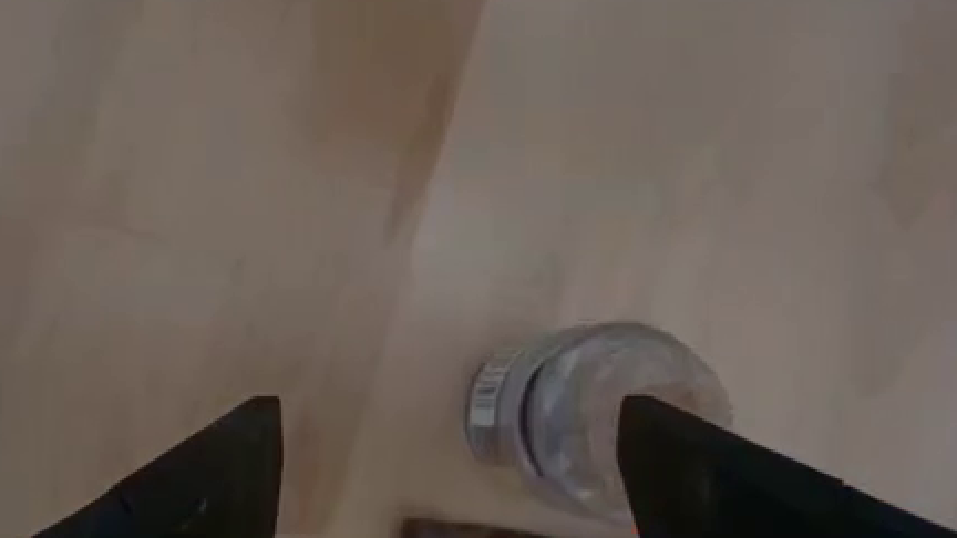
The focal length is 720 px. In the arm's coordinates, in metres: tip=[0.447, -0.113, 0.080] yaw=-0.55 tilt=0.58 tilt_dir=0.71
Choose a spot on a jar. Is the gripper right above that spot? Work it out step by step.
Jar: pixel (574, 417)
Where the gripper would land: (377, 435)
Offset right in the picture ≈ 0.025 m
Offset up in the picture ≈ 0.003 m
Picture right, in the arm's axes = (cos(yaw), sin(yaw)) = (cos(-0.55), sin(-0.55)) = (0.853, -0.523)
Picture up, in the arm's axes = (-sin(yaw), cos(yaw)) = (0.523, 0.853)
Move = offset right * picture right + offset up * picture up = 0.025 * (0.853, -0.523) + 0.003 * (0.523, 0.853) = (0.023, -0.011) m
New position = tip + move = (0.447, -0.113) + (0.023, -0.011) = (0.470, -0.124) m
Length of the move = sqrt(0.023^2 + (-0.011)^2) = 0.025 m
Lined up (within 0.02 m)? 0.025 >= 0.02, so no
